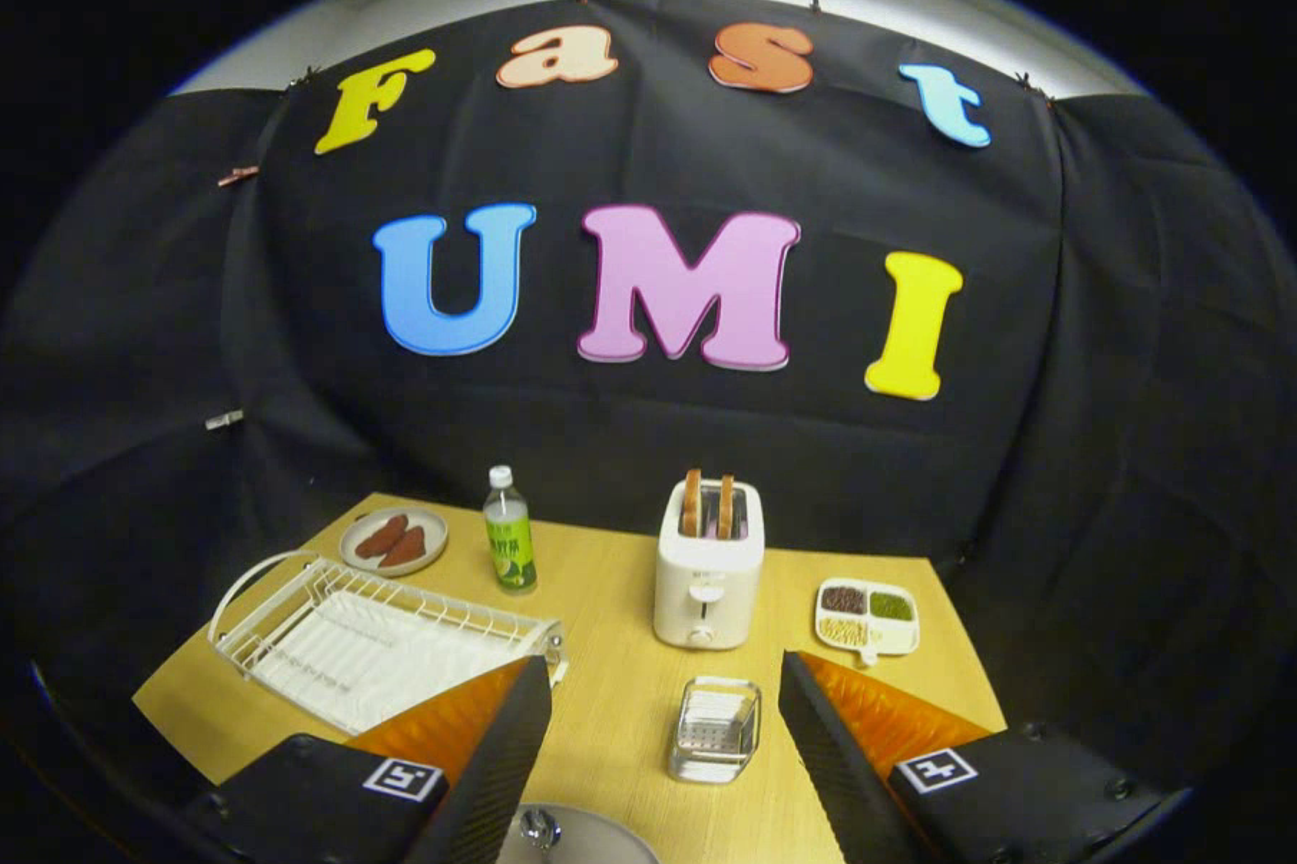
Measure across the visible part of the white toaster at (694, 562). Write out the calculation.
True span ≈ 11.1 cm
Edge pixels: (658, 560), (759, 568)
Span in the image = √((759 − 658)² + (568 − 560)²) = 101 px
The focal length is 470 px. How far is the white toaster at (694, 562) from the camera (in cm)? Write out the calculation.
Distance = focal length × true span / span in the image = 470 × 11.1 / 101 = 51.7 cm
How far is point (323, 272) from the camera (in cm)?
66.8
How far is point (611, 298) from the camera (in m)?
0.70
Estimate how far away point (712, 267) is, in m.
0.67
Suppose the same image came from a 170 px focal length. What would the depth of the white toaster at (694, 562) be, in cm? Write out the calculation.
Distance = focal length × true span / span in the image = 170 × 11.1 / 101 = 18.7 cm
